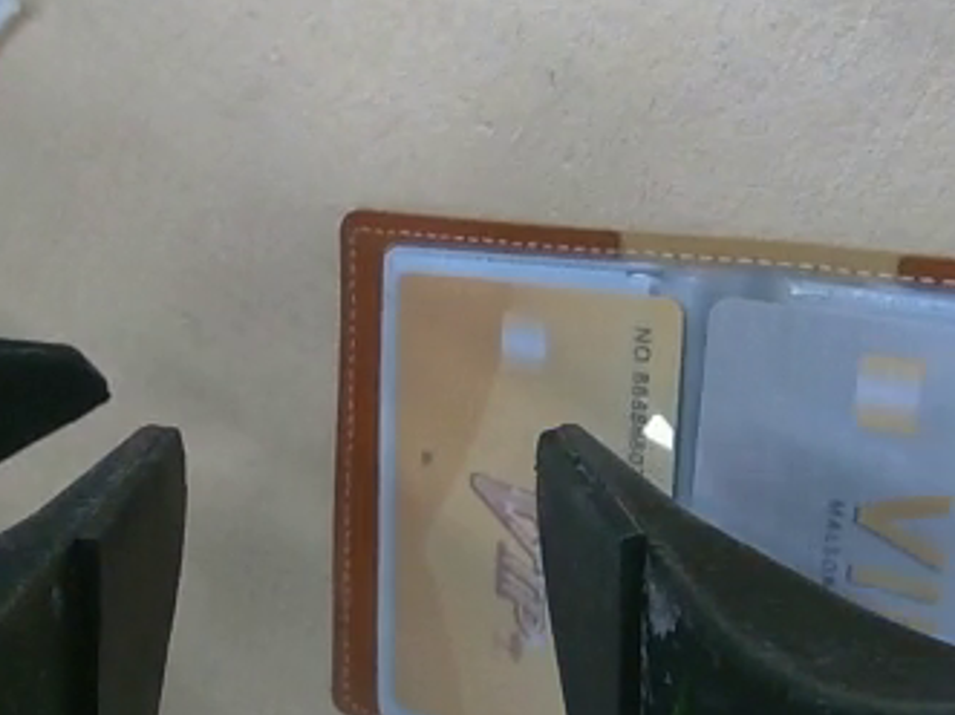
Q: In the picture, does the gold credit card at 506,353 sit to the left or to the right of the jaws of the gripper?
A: Right.
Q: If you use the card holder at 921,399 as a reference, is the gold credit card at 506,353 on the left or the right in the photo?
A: Left.
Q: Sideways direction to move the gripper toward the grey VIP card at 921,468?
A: Right.
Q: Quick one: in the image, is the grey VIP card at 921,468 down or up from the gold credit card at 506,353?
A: Down.
